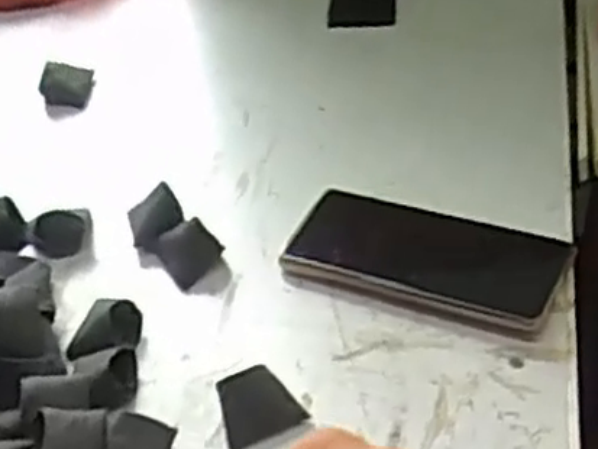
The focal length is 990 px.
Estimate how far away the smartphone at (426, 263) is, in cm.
58.5
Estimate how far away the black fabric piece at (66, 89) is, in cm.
74.8
